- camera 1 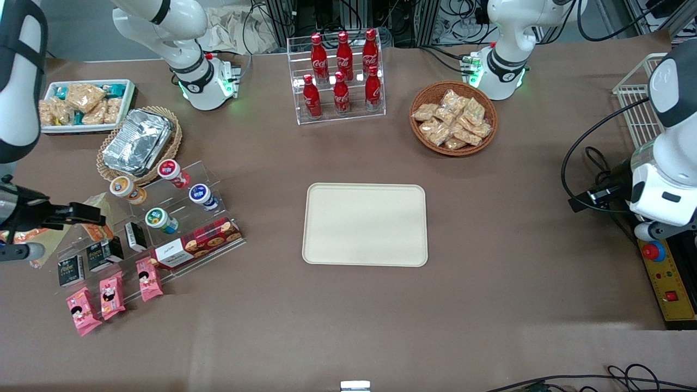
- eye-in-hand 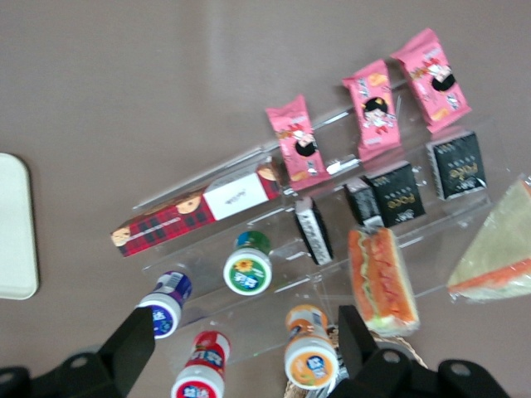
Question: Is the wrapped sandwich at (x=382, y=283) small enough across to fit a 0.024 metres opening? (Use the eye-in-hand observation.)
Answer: no

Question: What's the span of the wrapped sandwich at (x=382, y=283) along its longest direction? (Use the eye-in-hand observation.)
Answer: 0.11 metres

